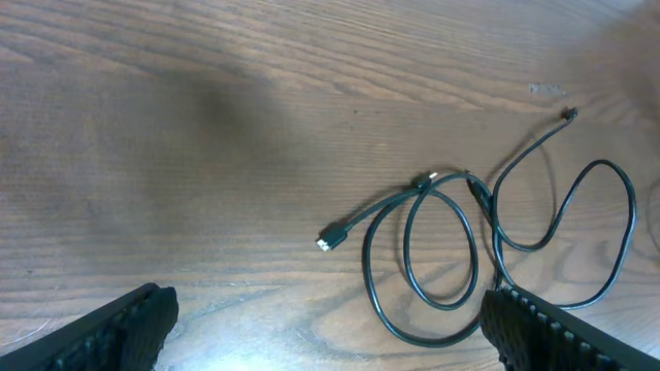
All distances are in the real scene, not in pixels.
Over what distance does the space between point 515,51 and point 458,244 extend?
309 mm

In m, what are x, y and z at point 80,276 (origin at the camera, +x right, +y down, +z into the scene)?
(-0.170, 0.061, 0.224)

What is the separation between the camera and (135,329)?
77mm

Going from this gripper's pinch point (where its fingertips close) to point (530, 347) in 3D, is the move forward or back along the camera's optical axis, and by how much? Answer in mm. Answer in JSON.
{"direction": "back", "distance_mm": 20}

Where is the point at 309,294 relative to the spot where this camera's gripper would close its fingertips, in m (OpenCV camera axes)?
(-0.018, 0.058, 0.188)

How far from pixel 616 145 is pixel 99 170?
0.69 metres

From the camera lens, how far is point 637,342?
0.44 meters

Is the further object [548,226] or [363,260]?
[548,226]

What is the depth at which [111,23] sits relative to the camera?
268 millimetres

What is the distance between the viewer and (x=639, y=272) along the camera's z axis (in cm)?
47.6

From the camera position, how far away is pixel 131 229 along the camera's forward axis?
0.24 meters

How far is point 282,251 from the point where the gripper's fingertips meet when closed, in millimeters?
192

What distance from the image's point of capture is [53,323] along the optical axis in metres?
0.21

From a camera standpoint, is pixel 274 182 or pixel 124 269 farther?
pixel 274 182

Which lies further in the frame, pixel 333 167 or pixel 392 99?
pixel 392 99

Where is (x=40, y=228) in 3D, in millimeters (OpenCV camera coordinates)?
(-195, 28, 222)

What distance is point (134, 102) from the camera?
10.30 inches

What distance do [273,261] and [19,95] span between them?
0.713ft

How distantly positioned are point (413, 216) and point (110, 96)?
27.9 centimetres

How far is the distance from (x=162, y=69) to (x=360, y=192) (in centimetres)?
20.3

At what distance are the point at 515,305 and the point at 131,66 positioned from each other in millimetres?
304

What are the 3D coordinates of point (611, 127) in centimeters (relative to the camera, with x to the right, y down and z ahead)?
(44.8, -9.4, 53.2)

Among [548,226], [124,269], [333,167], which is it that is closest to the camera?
[124,269]

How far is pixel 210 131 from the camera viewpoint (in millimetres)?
280

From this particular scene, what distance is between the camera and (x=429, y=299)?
0.32 metres

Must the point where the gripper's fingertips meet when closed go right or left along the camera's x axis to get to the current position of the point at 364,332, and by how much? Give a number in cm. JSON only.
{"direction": "right", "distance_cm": 2.9}

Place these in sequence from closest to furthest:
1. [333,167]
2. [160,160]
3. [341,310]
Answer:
[160,160]
[341,310]
[333,167]
